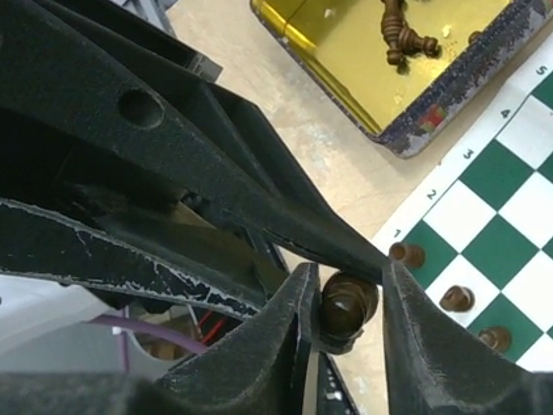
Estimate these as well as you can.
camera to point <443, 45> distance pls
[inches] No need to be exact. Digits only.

16

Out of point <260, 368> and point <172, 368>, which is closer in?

point <260, 368>

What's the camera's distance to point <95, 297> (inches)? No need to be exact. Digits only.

14

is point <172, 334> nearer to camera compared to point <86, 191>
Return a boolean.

false

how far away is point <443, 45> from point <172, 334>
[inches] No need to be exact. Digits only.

11

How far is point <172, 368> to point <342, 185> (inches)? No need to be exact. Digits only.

8

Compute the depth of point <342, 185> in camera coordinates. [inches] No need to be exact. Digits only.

17

